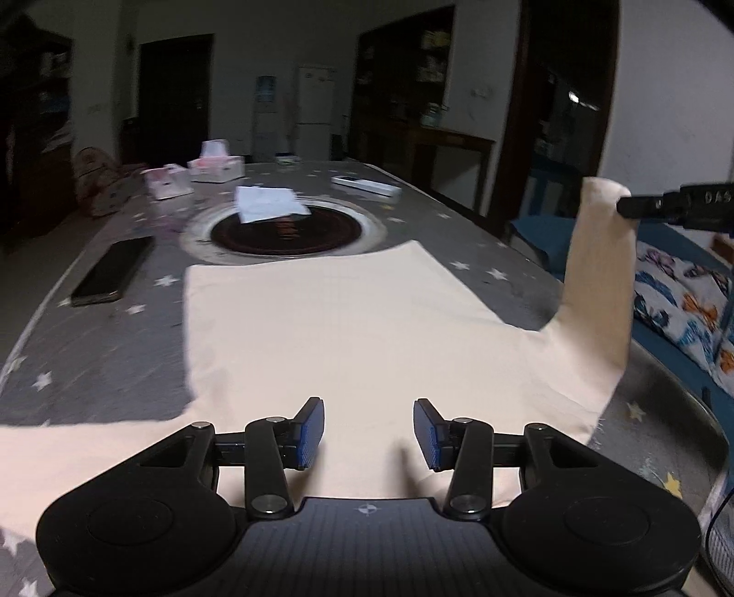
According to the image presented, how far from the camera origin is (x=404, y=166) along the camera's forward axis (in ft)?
7.055

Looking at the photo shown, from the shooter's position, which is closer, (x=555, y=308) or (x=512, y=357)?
(x=512, y=357)

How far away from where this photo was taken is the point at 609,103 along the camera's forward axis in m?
1.258

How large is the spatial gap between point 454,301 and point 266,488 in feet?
0.985

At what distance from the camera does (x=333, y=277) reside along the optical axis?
0.355m

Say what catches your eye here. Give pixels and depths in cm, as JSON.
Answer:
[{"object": "round dark hotplate", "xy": [285, 230], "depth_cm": 48.7}, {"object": "pale peach garment", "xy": [330, 331], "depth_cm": 28.3}, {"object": "black phone", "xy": [113, 271], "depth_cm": 32.9}, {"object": "white remote-like box", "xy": [367, 184], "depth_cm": 70.9}, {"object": "grey star-print tablecloth", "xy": [92, 358], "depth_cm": 22.3}]

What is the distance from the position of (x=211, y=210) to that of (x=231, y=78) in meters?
4.489

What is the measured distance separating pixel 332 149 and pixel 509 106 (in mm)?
2871

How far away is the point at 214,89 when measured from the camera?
3416 millimetres

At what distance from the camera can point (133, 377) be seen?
21.6cm

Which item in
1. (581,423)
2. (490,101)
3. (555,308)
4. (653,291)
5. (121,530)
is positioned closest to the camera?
(121,530)

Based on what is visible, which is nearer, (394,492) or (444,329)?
(394,492)

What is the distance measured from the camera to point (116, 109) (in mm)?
2530

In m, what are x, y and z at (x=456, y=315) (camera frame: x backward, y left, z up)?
(-0.320, -0.083, 0.007)

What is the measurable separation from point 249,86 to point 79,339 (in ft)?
15.838

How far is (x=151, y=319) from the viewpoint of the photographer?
0.276 metres

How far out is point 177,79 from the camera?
309.2cm

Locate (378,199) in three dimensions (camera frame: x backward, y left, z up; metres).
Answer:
(-0.655, -0.019, 0.248)
